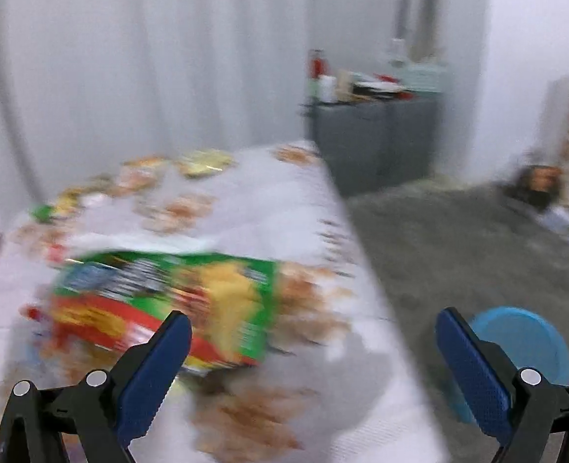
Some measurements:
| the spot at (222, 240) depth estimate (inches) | 14.9 |
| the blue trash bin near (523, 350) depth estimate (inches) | 19.4 |
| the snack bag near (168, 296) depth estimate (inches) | 9.2 |
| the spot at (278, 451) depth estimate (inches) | 7.2 |
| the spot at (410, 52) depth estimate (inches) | 43.9 |
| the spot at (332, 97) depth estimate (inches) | 41.5 |
